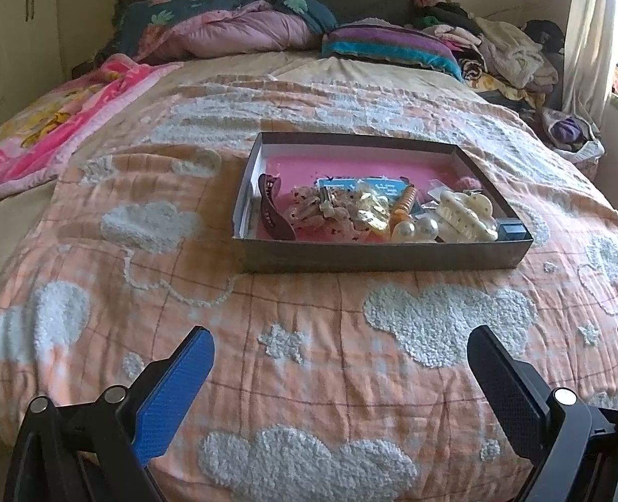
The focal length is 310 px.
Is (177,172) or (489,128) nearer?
(177,172)

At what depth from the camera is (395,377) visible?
0.710 feet

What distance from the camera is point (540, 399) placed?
0.059m

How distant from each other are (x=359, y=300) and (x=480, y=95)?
172.9 cm

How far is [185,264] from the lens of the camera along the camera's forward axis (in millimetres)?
276

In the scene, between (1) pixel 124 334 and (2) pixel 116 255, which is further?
(2) pixel 116 255

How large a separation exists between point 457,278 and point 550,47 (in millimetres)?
2181

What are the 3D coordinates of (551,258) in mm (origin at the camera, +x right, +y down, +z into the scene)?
(297, 11, 300)

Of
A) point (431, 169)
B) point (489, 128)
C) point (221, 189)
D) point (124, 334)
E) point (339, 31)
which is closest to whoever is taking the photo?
point (124, 334)

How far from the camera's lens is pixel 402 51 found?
105.9 cm

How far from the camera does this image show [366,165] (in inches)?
16.68

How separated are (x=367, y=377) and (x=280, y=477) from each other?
0.100 metres

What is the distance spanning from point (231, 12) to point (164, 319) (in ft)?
4.536

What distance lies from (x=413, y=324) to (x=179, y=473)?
224 mm

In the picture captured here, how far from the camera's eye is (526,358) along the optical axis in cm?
21.9

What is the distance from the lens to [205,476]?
17.0cm

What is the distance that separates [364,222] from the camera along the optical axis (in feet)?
0.968

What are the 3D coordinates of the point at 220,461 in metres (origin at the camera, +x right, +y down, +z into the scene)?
(-0.065, 0.146, 0.176)

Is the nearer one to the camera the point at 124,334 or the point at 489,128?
the point at 124,334

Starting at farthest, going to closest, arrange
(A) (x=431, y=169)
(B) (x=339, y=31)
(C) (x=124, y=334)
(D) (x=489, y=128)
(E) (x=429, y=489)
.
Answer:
(B) (x=339, y=31) > (D) (x=489, y=128) > (A) (x=431, y=169) > (C) (x=124, y=334) > (E) (x=429, y=489)

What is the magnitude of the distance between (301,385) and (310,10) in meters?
1.443

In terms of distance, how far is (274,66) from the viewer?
3.120ft

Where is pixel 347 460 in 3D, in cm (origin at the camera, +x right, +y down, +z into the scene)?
(2.3, 14.4, 17.9)
